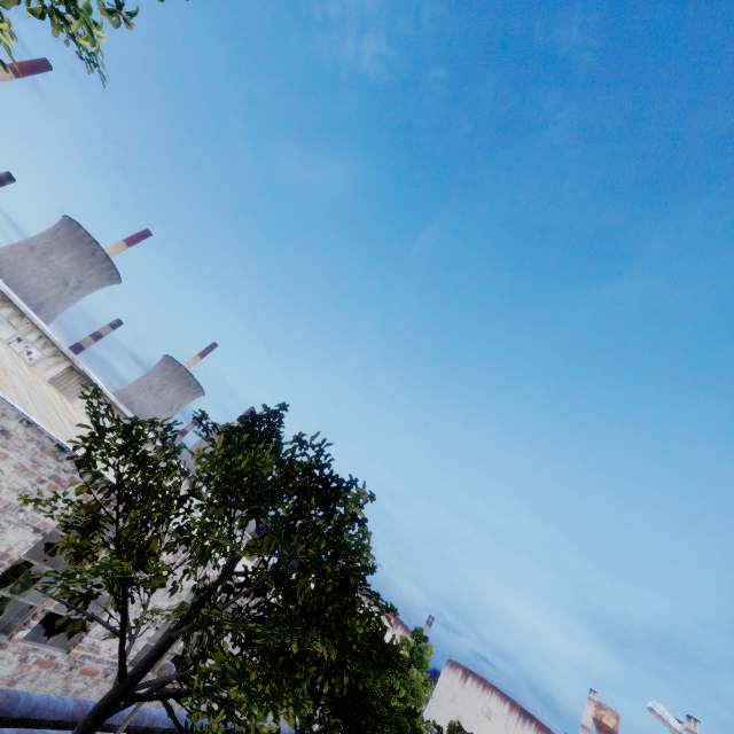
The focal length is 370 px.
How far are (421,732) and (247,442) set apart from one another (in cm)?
2385

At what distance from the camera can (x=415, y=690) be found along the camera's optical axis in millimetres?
26078

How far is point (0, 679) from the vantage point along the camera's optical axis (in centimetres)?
911

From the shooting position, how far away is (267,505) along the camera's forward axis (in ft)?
16.5

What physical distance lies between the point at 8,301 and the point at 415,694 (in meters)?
38.3

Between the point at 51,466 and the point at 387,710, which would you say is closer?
the point at 51,466

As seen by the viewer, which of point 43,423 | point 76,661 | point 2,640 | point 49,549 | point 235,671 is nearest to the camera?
point 235,671

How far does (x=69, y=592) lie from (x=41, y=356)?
31187 millimetres

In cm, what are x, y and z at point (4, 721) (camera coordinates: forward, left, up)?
(721, 713, -697)

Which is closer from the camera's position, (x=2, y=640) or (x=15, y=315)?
(x=2, y=640)

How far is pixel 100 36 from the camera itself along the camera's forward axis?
11.7ft

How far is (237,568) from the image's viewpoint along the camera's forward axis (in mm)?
17547

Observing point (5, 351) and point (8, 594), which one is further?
point (5, 351)

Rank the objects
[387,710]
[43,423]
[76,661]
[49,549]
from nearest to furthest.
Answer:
1. [43,423]
2. [76,661]
3. [387,710]
4. [49,549]

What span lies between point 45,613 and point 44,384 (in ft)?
22.2

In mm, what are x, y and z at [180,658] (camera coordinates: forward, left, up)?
(20484, 10402, -16291)

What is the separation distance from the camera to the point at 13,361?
10805mm

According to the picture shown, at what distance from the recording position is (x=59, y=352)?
26.7m

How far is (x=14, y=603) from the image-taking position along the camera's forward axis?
372 inches

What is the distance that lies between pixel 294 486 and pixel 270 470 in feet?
1.83

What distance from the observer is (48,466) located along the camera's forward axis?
338 inches

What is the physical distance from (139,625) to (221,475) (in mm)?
3736

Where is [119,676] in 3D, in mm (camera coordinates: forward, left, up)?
(5965, 4017, -5024)
